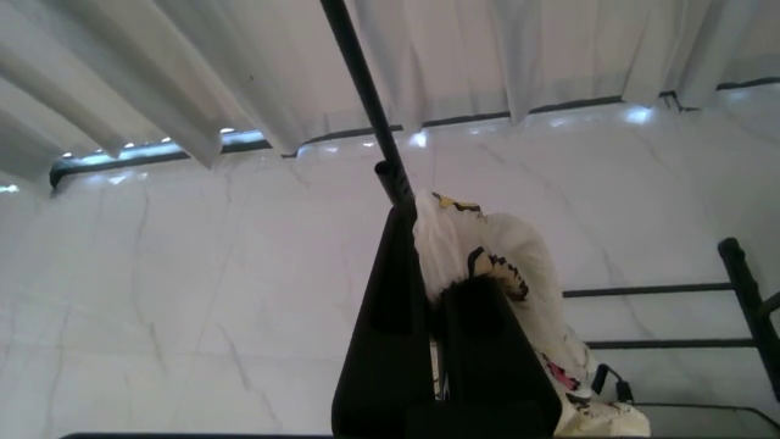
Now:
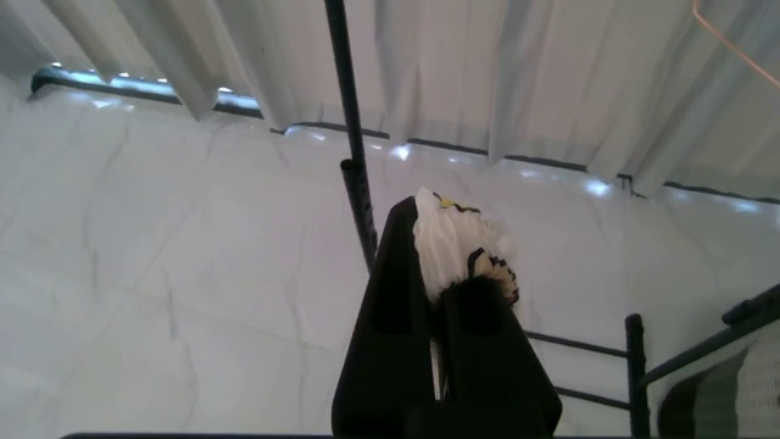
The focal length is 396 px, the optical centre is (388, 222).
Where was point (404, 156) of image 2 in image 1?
[422, 143]
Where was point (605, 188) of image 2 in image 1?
[647, 112]
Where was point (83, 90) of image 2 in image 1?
[97, 172]
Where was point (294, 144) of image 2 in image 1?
[309, 164]
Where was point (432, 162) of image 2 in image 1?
[453, 141]
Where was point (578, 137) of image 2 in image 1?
[603, 67]
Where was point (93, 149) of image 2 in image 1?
[121, 225]
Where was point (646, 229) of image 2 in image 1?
[709, 143]
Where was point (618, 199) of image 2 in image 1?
[666, 120]
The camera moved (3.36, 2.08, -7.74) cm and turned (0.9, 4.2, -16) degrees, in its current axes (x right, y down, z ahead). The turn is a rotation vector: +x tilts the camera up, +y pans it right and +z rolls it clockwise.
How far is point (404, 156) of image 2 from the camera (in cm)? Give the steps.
In image 1: (422, 143)
Lens distortion: small
Corrected for the turn = (422, 143) rotated by (-0.9, -4.2, 16) degrees = (413, 158)
Shift in x = 413 - 404 = 9 px, too small to triangulate
Estimated depth ~ 164.0 cm
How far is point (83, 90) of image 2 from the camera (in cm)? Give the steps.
In image 1: (97, 172)
Lens distortion: small
Corrected for the turn = (97, 172) rotated by (-0.9, -4.2, 16) degrees = (77, 89)
Shift in x = 77 - 83 = -6 px, too small to triangulate
Estimated depth ~ 203.2 cm
